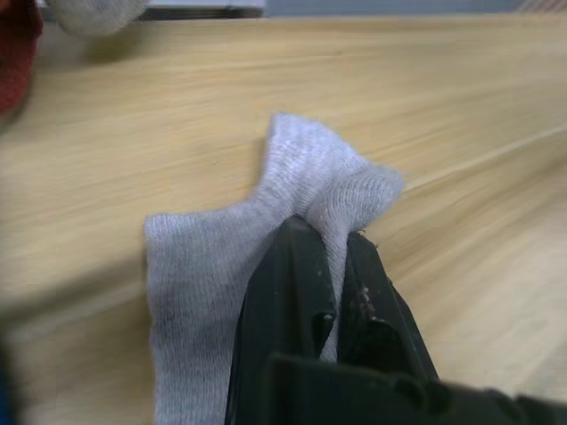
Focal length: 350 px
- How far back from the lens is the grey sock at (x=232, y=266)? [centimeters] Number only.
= 9.0
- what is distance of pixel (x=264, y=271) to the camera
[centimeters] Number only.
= 7.2
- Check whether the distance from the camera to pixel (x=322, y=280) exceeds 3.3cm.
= Yep.
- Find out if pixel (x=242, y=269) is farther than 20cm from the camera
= Nope.
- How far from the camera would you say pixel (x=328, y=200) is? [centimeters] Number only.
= 8.3
